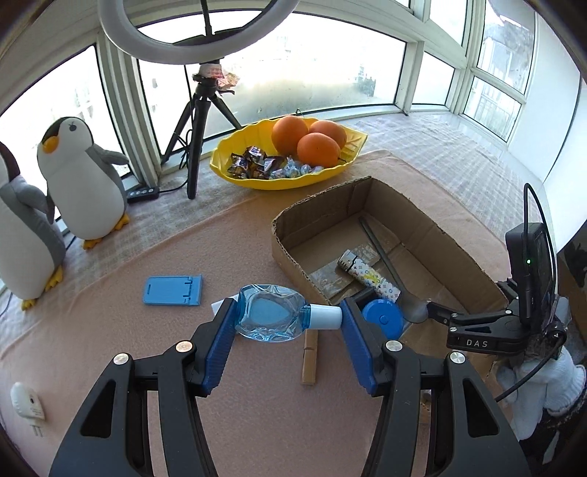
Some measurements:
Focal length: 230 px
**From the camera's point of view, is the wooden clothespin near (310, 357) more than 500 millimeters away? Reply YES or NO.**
NO

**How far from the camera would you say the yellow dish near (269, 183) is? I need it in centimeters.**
28.8 centimeters

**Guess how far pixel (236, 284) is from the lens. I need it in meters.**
0.246 meters

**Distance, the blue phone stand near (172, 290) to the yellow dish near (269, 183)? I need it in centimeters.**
18.0 centimeters

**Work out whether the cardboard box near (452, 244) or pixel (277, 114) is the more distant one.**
pixel (277, 114)

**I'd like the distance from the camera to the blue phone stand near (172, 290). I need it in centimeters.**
23.2 centimeters

